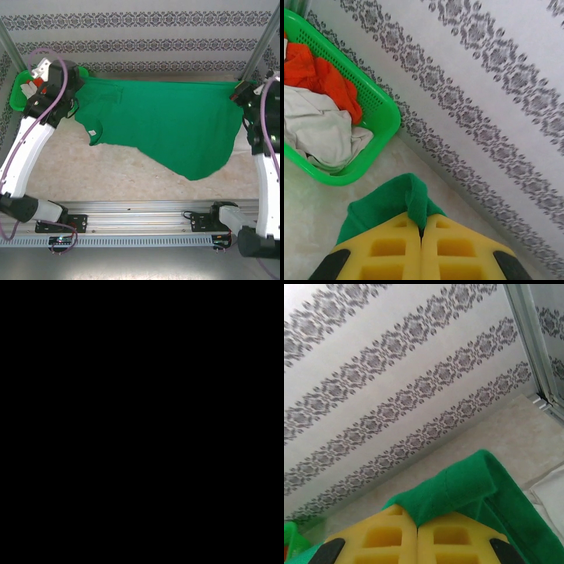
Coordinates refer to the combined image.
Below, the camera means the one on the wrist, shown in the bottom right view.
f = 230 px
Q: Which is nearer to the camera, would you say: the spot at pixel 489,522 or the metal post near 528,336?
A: the spot at pixel 489,522
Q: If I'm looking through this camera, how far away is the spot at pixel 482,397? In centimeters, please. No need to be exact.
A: 65 cm
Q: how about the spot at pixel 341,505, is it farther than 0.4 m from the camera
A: yes
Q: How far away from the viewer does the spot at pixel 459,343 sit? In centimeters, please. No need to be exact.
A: 55 cm
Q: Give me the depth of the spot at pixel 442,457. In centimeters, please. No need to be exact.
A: 69 cm
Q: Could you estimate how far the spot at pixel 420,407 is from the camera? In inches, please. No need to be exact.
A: 25 in
